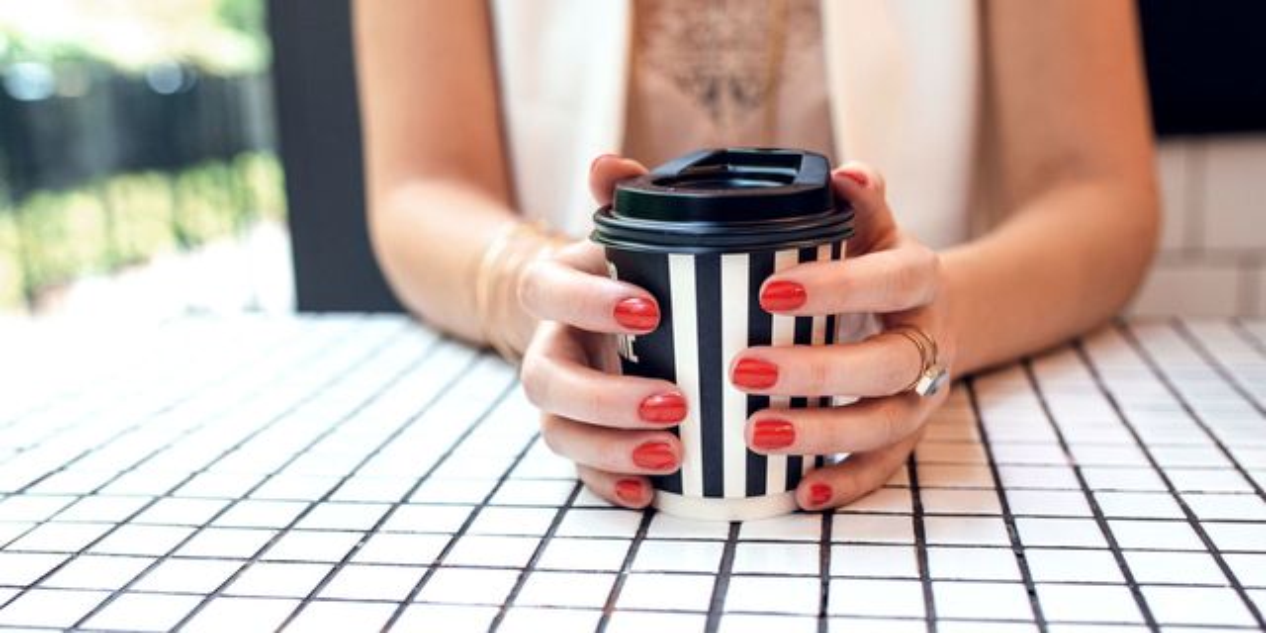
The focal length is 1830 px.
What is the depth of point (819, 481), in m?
0.653
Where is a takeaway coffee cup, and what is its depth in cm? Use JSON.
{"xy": [721, 311], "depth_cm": 61.6}
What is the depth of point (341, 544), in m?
0.636
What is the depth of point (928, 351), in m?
0.678
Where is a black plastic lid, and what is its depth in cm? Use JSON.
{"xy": [726, 204], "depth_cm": 59.8}
